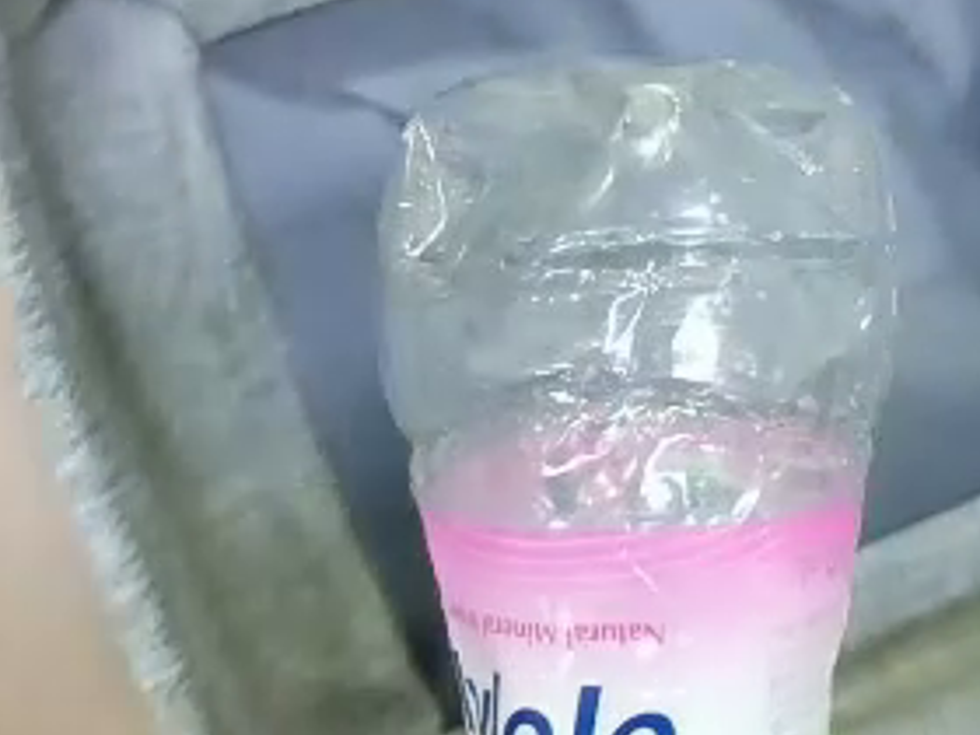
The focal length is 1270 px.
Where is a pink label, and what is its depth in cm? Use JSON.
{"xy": [638, 670], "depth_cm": 10.2}
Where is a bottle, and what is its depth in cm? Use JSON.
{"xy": [638, 260], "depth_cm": 9.9}
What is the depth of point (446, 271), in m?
0.102
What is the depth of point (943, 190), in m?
0.302
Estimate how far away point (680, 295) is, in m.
0.099
